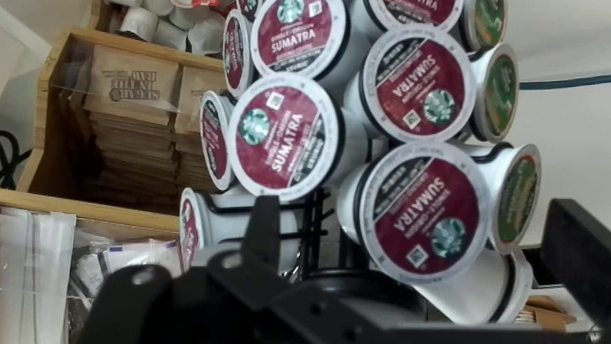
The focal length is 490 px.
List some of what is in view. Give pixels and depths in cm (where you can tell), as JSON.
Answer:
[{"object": "wooden organiser", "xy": [46, 204], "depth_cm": 30.7}, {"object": "maroon-lidded coffee pod", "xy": [426, 212], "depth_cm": 17.9}, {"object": "white pod", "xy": [470, 286]}, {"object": "green-lidded pod", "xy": [515, 202]}]

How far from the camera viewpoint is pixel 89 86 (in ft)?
1.230

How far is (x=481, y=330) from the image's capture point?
95 millimetres

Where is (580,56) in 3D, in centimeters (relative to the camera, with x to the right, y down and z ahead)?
(29.7, -12.4, 52.3)

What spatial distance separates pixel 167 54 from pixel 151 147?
0.082 m

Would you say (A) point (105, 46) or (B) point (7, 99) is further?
(B) point (7, 99)

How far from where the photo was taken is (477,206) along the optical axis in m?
0.181

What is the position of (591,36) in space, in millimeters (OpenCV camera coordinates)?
(296, -140, 499)

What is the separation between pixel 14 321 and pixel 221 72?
0.744ft

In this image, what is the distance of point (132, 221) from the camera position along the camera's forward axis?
1.043 feet

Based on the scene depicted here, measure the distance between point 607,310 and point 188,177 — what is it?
37.6cm

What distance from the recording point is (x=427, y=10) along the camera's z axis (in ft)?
0.673

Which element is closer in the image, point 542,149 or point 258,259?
point 258,259

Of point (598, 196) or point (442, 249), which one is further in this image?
point (598, 196)

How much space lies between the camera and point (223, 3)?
0.460 m

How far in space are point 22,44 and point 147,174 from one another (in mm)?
156

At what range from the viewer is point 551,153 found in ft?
2.203

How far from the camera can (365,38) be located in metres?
0.201
